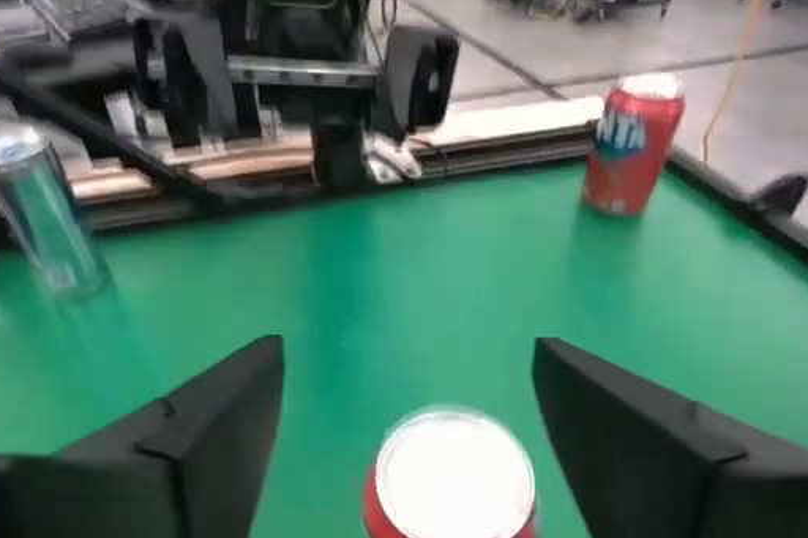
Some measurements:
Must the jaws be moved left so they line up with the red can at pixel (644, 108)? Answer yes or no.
no

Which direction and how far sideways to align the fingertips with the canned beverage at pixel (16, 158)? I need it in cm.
27cm left, more or less.

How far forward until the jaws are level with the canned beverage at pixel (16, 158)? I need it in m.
Roughly 0.28m.

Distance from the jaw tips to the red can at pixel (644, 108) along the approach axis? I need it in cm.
About 37cm, forward only.

